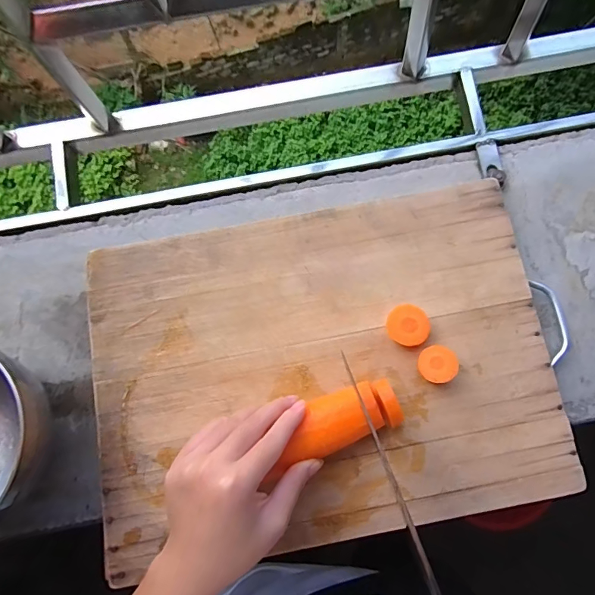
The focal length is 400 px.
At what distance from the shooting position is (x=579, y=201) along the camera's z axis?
369mm

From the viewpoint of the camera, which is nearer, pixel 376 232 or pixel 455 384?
pixel 455 384

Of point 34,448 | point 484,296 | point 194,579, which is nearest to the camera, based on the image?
point 194,579

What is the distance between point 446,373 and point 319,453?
0.384 ft

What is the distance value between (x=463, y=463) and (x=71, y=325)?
1.203 feet

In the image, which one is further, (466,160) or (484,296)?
(466,160)

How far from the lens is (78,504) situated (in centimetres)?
34.8

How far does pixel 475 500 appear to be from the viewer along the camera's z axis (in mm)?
289

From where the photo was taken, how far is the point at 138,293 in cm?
37.7

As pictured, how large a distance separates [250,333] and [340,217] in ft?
0.431

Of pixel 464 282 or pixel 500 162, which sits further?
pixel 500 162

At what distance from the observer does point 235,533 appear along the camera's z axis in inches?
9.11

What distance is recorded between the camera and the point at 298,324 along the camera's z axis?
35.0cm

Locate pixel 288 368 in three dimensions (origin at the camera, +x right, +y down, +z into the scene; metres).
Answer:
(-0.007, 0.061, 0.341)

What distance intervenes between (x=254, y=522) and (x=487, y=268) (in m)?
0.274

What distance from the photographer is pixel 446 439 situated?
1.001ft

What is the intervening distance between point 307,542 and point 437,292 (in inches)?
9.01

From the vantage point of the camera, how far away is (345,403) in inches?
11.31

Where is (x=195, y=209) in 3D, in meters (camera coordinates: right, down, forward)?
(-0.096, -0.083, 0.417)

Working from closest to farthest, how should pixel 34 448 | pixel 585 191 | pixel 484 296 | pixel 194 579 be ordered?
pixel 194 579, pixel 34 448, pixel 484 296, pixel 585 191

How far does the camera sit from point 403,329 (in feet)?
1.054

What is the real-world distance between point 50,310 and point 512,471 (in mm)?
432

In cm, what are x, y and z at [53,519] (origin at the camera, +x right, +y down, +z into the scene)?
(-20.3, 18.7, 34.5)
